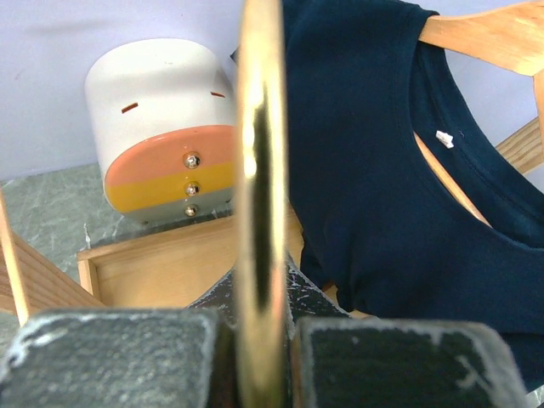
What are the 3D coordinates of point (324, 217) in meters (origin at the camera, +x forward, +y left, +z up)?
(0.480, -0.076, -0.016)

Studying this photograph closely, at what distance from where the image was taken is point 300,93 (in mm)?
379

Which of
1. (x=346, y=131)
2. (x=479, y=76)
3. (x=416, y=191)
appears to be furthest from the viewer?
(x=479, y=76)

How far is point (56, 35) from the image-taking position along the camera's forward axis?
1.333 feet

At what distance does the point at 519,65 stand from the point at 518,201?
0.369 feet

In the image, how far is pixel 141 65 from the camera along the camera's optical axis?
0.437m

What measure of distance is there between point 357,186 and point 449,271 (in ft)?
0.438

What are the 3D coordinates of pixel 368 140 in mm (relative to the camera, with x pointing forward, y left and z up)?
(346, -101, 68)

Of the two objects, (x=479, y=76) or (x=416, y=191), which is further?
(x=479, y=76)

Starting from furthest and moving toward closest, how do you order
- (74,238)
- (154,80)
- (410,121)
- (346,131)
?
(74,238) → (154,80) → (346,131) → (410,121)

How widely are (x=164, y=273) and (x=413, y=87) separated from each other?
462mm

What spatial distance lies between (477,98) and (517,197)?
24.40 inches

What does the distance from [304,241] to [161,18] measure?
16.98 inches

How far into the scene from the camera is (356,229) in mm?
438

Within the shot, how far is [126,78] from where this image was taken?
0.430 m

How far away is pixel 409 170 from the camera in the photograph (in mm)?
328

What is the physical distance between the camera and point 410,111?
0.996 ft

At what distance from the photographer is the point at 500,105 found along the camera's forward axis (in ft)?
2.391

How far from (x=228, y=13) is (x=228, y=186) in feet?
0.842

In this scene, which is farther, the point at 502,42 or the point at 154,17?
the point at 154,17

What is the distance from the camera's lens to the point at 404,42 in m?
0.270

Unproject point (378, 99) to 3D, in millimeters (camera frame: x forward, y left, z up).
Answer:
(313, -102, 101)

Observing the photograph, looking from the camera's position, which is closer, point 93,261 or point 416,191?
point 416,191
